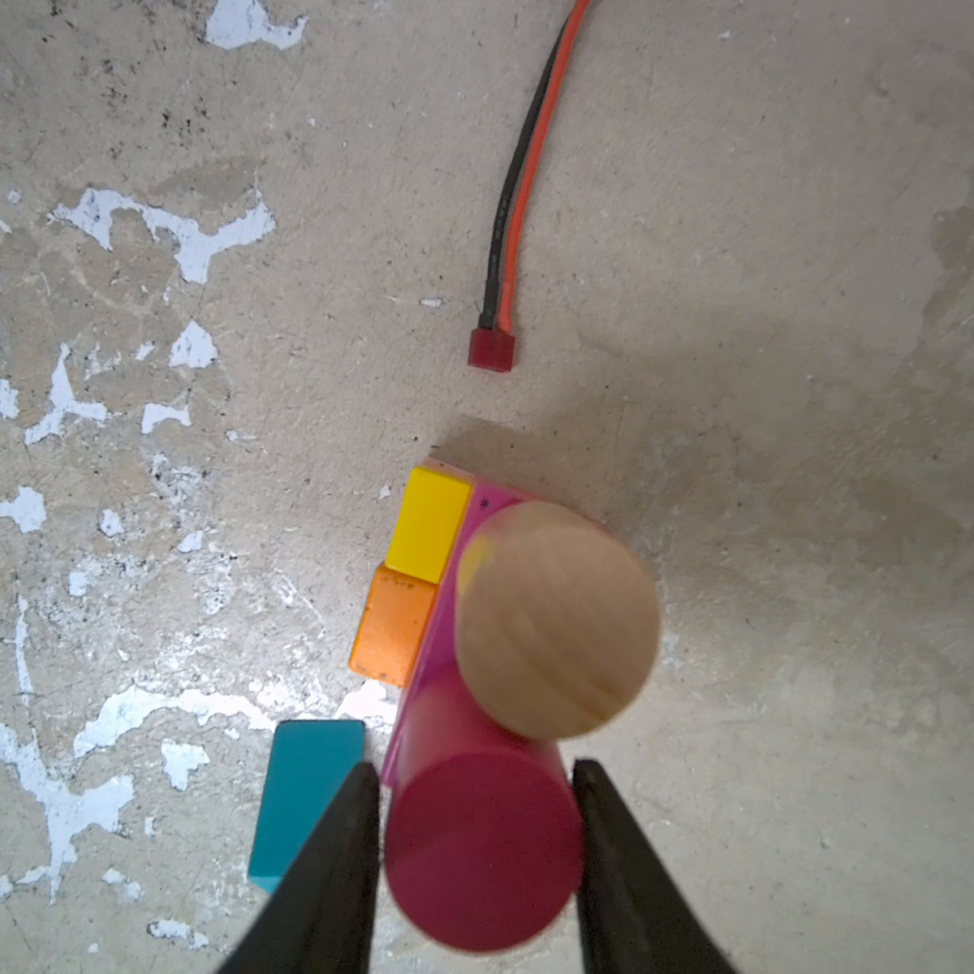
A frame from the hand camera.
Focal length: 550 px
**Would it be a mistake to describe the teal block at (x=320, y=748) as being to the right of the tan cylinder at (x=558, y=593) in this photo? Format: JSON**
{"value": "yes"}

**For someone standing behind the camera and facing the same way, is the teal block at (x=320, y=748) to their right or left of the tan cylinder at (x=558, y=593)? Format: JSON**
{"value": "left"}

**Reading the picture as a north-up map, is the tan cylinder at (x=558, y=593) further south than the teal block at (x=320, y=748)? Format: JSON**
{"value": "no"}

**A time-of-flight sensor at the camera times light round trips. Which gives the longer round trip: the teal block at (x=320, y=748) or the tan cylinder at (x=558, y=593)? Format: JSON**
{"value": "the teal block"}

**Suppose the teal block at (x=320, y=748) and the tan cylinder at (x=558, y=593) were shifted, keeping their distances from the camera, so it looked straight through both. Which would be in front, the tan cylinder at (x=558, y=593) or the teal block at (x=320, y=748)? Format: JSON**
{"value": "the tan cylinder"}

